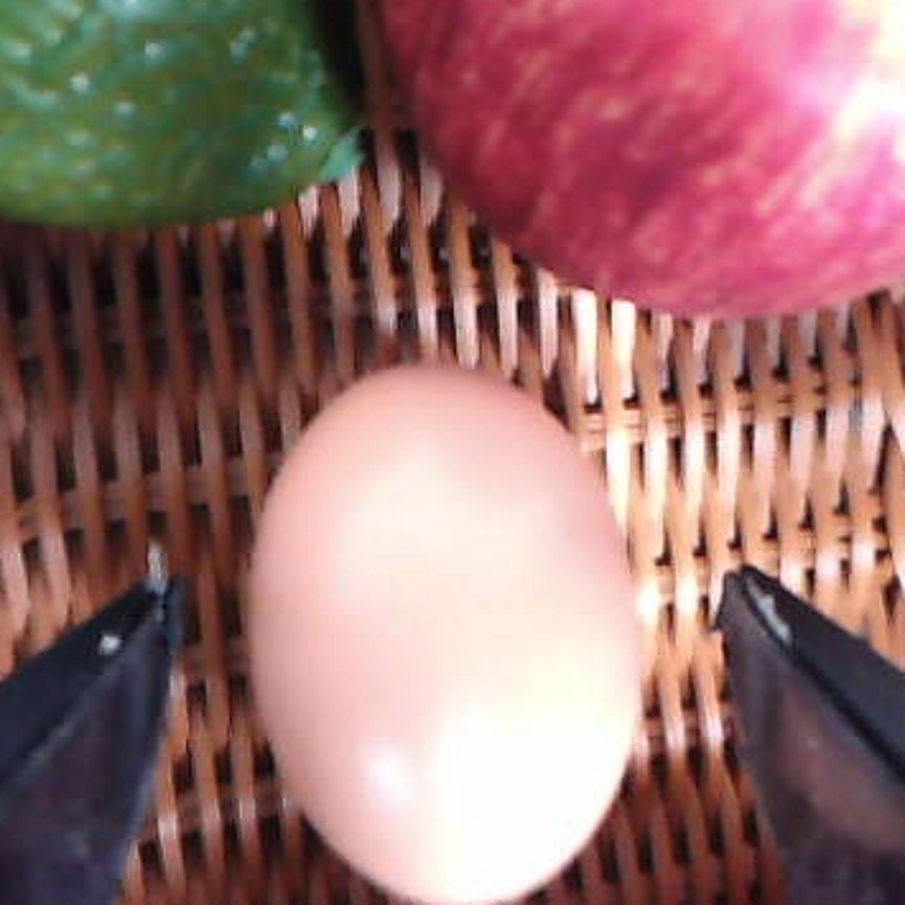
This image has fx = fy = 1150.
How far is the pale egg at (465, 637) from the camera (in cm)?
12.4
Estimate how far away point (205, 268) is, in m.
0.145
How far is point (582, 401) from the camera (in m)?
0.154
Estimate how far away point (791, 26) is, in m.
0.079
